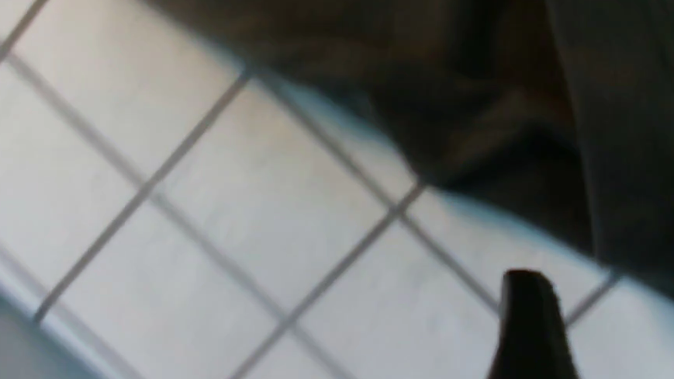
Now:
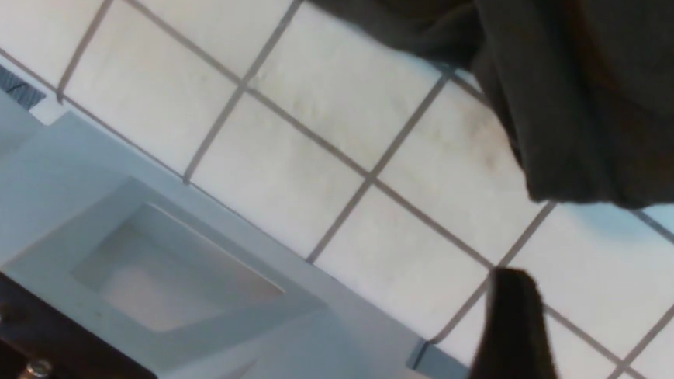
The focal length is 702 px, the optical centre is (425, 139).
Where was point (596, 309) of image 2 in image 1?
out of view
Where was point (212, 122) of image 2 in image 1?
[102, 228]
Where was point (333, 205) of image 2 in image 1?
[238, 346]
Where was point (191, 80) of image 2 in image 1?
[82, 175]
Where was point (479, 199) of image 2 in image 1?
[415, 365]
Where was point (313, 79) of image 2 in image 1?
[234, 197]
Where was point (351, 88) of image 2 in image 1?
[279, 215]
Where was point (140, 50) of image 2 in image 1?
[23, 130]
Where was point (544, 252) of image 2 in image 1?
out of view
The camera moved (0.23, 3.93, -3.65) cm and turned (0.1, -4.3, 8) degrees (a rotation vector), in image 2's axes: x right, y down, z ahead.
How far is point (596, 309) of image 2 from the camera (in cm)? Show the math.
Match in image 1: out of view, so can't triangulate
Depth ~ 22.3 cm
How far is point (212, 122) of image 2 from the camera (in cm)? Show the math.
Match in image 1: (102, 228)
Lens distortion: small
Without the rotation = (102, 228) rotated by (-0.1, 4.3, -8) degrees = (179, 266)
Shift in y = 266 - 122 = 144 px
Pixels from centre = 266 - 139 = 127 px
Depth = (focal length * move down - pixels from centre * move ahead) / shift = (702 * 3.93 - 127 * (-3.65)) / 144 = (2758.86 - (-463.55)) / 144 = 3222.41 / 144 = 22.4 cm
